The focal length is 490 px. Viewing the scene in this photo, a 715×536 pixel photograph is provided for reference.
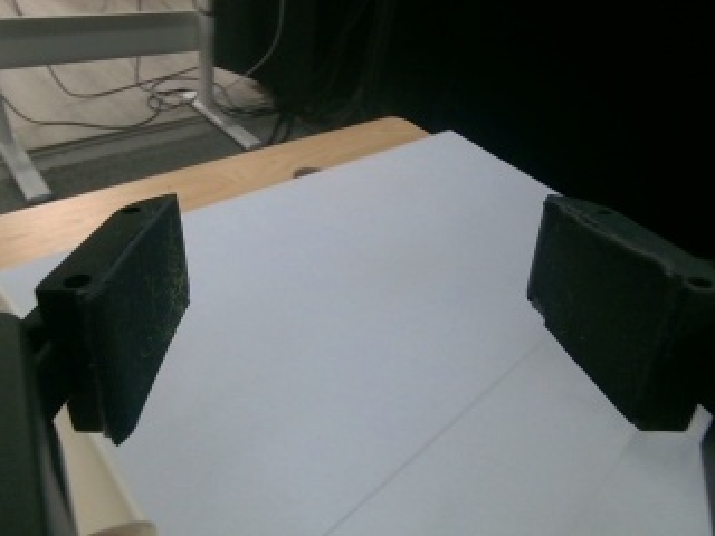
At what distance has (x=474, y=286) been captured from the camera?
1.515ft

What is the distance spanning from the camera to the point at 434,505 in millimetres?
292

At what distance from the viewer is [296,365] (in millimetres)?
345

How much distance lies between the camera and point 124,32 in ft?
5.273

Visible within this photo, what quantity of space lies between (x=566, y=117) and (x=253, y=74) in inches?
52.73

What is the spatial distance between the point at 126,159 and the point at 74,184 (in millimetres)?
231

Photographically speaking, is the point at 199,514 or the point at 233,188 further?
the point at 233,188

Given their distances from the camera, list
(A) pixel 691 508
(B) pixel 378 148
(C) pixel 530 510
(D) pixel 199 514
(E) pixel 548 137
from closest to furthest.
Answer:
(D) pixel 199 514
(C) pixel 530 510
(A) pixel 691 508
(B) pixel 378 148
(E) pixel 548 137

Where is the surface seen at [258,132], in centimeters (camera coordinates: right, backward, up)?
(-42.7, -204.3, 57.8)

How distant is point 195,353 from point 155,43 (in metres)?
1.759

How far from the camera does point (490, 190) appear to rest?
612 millimetres

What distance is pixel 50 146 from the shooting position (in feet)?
5.406

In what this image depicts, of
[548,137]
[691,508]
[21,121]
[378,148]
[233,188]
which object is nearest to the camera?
[691,508]

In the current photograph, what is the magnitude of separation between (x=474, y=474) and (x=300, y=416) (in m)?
0.117

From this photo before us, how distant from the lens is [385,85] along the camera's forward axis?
66.08 inches

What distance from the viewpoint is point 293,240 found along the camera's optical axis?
45.3 centimetres

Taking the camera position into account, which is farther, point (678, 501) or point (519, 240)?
point (519, 240)

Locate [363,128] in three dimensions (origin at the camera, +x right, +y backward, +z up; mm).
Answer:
(7, -729, 210)

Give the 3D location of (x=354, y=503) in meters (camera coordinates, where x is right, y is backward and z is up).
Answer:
(-0.002, -0.280, -0.137)

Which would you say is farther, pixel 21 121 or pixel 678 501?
pixel 21 121

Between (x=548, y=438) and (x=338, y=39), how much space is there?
1.726m

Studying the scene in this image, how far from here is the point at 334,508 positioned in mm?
276

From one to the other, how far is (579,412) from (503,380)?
0.059 meters
